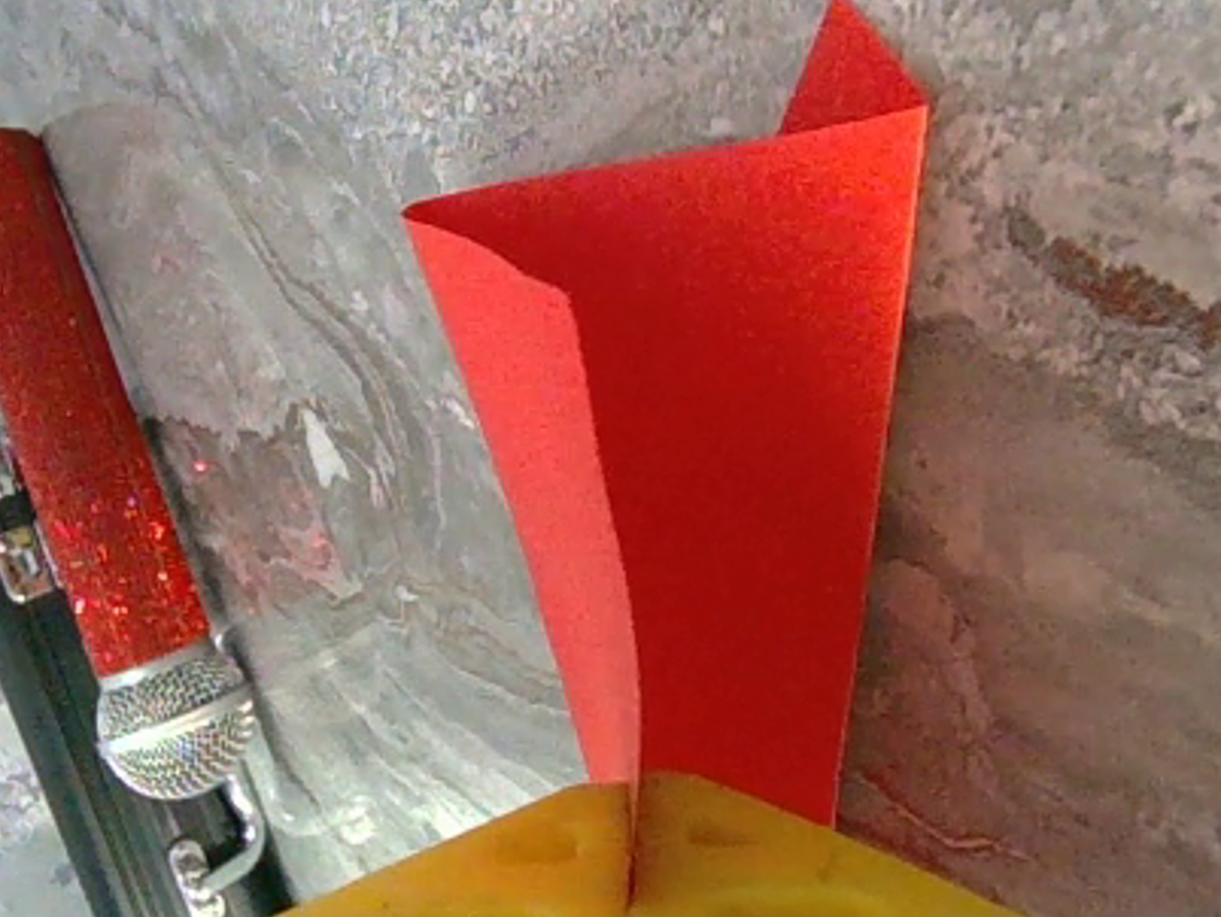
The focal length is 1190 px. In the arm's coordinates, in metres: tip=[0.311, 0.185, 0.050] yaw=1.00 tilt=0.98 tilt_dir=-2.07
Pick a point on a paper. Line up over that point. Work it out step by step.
Paper: at (736, 447)
Spot straight below the gripper: (940, 664)
Offset right in the picture ~ -0.016 m
Offset up in the picture ~ 0.019 m
Picture right, in the arm's axes = (cos(yaw), sin(yaw)) = (cos(1.00), sin(1.00)) = (0.540, 0.841)
Picture up, in the arm's axes = (-sin(yaw), cos(yaw)) = (-0.841, 0.540)
Move = offset right * picture right + offset up * picture up = -0.016 * (0.540, 0.841) + 0.019 * (-0.841, 0.540) = (-0.025, -0.003) m
New position = tip + move = (0.311, 0.185) + (-0.025, -0.003) = (0.286, 0.182) m
Length of the move = sqrt((-0.025)**2 + (-0.003)**2) = 0.025 m
Lined up to begin with (within 0.02 m)? 0.025 >= 0.02, so no
